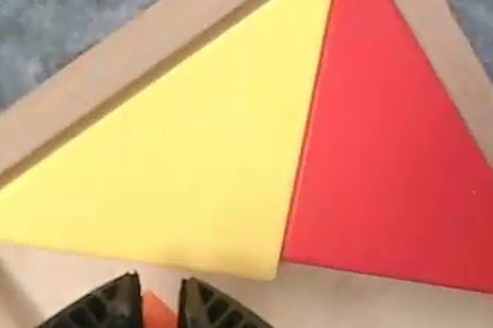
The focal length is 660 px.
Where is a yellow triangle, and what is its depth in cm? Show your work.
Position in the image: (181, 177)
Edges: (139, 92), (269, 277)
Size in pixels = sqrt((269 - 139)^2 + (277 - 92)^2) = 226 px
Real size: about 4.8 cm
Depth = focal length * real size / size in pixels = 660 * 4.8 / 226 = 14.0 cm
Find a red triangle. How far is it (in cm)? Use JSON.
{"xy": [398, 194], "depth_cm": 14.3}
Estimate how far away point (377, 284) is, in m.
0.154
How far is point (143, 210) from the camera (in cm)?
13.8
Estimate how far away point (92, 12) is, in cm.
13.6
